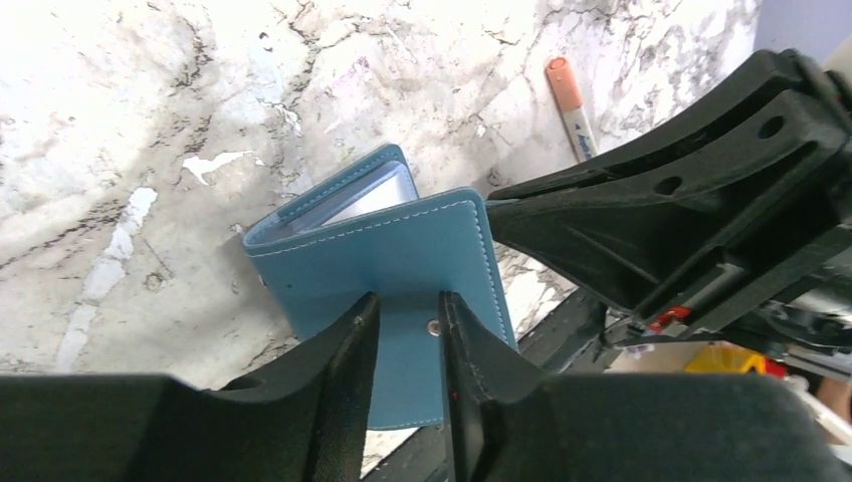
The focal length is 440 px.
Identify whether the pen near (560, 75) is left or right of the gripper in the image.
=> Right
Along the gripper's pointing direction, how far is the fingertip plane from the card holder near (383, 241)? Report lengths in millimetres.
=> 7 millimetres
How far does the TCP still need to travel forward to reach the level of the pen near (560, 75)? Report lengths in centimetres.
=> 14.6 centimetres
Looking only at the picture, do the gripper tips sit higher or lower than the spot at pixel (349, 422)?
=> Higher
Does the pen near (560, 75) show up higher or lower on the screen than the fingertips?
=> Higher
